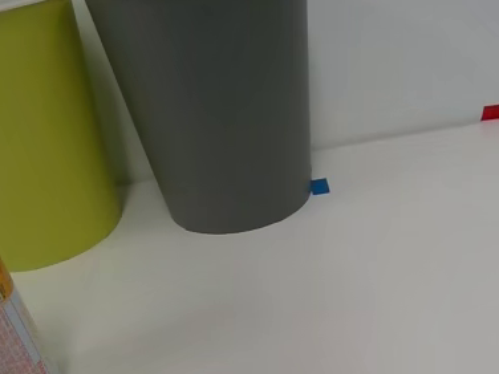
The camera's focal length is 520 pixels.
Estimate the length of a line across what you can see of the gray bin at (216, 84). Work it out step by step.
Physical span ≈ 16.3 cm
Opposite edges: (132, 114), (308, 81)
Span in pixels = √((308 − 132)² + (114 − 81)²) = 179 px
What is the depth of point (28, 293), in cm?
48.0
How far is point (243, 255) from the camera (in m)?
0.477
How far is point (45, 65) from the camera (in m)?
0.438
